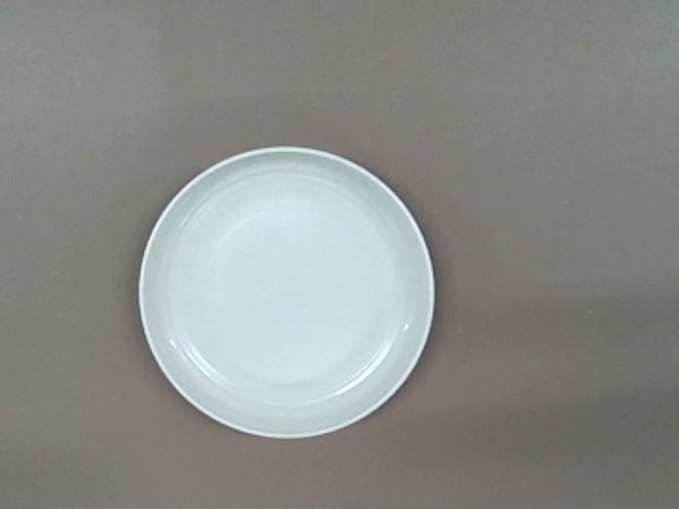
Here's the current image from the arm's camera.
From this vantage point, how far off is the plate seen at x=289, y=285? about 50.0 cm
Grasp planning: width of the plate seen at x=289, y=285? about 19.8 cm
